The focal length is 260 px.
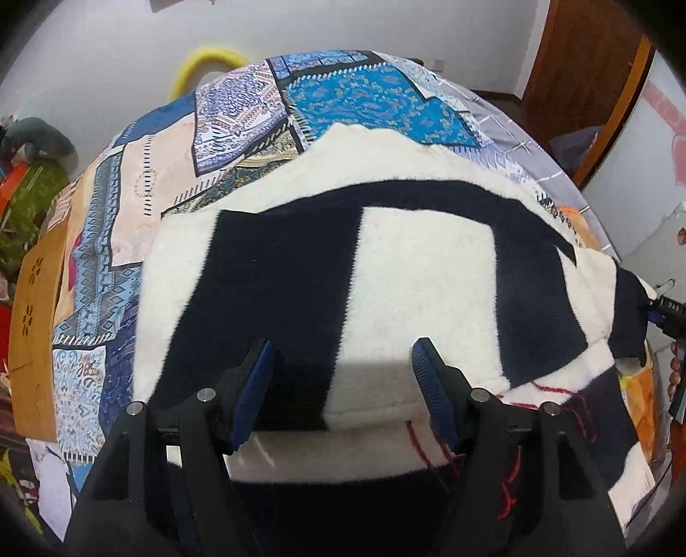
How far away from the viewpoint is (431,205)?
179mm

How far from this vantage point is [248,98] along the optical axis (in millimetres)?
376

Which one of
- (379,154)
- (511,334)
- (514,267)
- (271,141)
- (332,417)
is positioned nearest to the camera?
(332,417)

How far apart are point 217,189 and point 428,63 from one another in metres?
1.587

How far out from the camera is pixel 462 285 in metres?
0.151

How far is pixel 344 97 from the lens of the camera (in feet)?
1.215

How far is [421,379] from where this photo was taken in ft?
0.318

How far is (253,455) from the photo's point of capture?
11.1 cm

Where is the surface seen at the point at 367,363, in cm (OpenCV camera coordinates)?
(1.2, 4.3, 12.6)

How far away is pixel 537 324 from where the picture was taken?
0.470ft

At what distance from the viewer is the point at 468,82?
130.4 cm

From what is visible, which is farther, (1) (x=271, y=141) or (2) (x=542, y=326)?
(1) (x=271, y=141)

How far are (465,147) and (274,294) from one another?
337 millimetres

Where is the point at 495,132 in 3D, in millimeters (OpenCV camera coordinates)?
(281, -267, 374)

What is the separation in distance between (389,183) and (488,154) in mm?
242

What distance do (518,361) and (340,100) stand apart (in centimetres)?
43.4

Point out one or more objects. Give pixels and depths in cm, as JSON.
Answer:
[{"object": "sweater", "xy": [377, 274], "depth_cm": 14.9}, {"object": "patchwork bedspread", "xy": [239, 111], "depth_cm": 37.0}]

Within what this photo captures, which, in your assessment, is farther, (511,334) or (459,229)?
(459,229)
